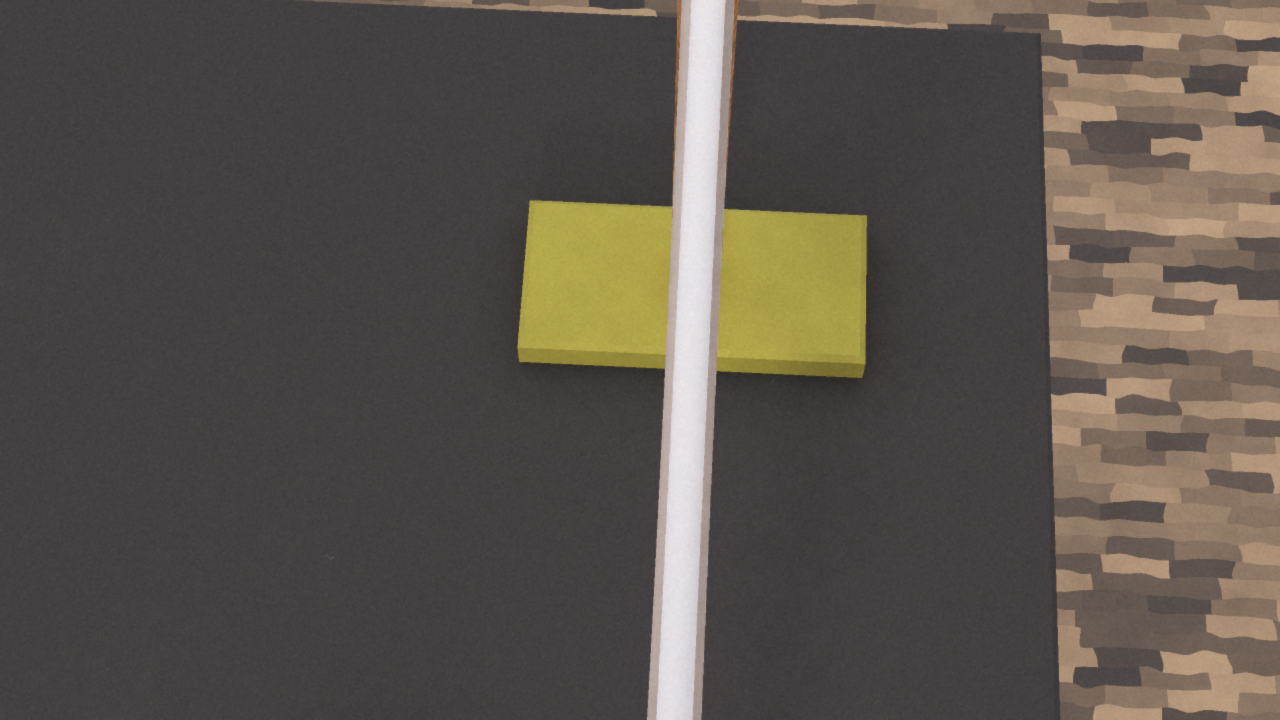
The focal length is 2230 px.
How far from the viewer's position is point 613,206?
2.476 ft

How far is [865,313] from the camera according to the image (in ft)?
2.43

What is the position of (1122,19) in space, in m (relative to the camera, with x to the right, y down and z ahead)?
(0.371, -0.262, 1.715)

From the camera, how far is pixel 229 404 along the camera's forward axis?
2.427 feet

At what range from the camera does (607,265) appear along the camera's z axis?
745 millimetres

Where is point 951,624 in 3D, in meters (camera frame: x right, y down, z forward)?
(0.099, 0.084, 0.707)

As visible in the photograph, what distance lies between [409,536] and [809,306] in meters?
0.15

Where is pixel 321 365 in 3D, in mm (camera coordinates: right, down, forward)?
(-106, 2, 746)

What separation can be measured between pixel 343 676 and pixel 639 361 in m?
0.14

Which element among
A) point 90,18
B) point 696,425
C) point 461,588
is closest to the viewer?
point 696,425

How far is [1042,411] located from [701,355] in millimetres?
345

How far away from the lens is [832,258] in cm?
74.6

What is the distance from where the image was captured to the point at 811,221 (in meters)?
0.75

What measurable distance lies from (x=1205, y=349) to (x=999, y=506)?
91.9 cm

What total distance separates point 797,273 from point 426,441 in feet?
0.44

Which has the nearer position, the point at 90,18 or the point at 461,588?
the point at 461,588

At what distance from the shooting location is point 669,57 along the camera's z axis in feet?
2.62

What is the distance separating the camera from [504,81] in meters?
0.79

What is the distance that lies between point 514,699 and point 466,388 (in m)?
0.11

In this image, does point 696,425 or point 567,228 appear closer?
point 696,425

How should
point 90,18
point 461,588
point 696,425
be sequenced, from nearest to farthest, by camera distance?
point 696,425, point 461,588, point 90,18

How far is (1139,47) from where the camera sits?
170.4 centimetres
